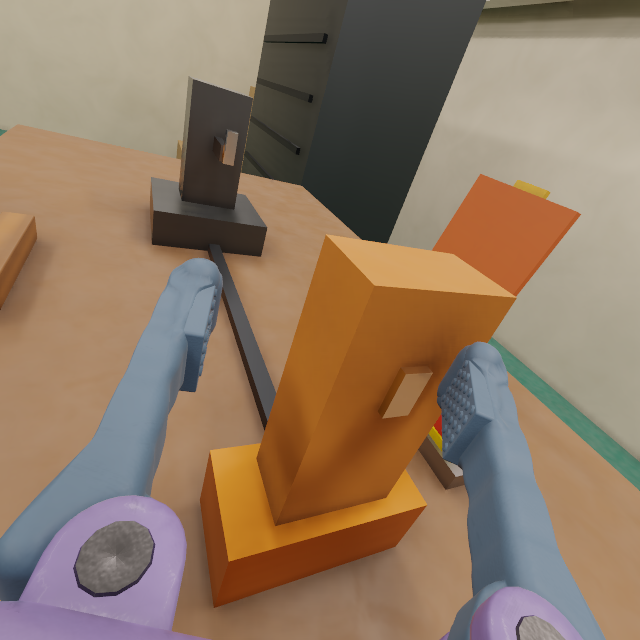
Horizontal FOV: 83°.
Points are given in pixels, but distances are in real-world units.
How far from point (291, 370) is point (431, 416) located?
7.2cm

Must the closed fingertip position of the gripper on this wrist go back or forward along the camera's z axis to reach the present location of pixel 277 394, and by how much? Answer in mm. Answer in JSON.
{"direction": "forward", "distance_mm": 47}

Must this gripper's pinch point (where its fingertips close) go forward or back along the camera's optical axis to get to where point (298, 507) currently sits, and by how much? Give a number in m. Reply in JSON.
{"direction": "forward", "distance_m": 0.043}

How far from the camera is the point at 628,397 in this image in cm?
171.7

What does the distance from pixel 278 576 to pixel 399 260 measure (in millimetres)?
180

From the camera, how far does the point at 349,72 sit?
1220 millimetres

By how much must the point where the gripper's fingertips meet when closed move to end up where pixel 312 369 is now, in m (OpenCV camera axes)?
(-0.010, 0.015, 0.013)

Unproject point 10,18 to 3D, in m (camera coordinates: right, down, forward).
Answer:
(-2.331, -2.271, 2.705)

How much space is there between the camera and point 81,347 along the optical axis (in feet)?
1.017

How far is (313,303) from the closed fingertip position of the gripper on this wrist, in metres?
0.020

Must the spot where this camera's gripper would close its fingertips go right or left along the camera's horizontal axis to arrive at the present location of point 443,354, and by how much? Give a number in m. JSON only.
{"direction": "right", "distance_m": 0.044}

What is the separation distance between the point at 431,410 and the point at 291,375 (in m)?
0.069

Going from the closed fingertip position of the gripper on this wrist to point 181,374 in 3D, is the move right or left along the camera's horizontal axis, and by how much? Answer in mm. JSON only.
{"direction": "left", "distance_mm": 44}

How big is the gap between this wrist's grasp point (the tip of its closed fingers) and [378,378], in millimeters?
25

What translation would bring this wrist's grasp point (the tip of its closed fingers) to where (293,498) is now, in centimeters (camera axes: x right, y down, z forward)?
(-1.9, 8.0, 3.6)

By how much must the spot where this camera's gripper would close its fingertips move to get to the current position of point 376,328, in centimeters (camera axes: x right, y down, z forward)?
(1.3, -0.2, -1.2)

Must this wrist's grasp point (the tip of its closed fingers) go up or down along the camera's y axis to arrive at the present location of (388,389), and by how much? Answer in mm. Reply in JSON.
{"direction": "down", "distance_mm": 23}

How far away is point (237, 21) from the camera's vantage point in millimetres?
3200

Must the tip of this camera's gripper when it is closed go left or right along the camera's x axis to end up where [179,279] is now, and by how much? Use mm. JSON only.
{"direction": "left", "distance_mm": 51}

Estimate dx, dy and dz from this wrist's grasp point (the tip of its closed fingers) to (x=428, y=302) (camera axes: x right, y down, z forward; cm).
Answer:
(3.1, -1.1, -1.0)
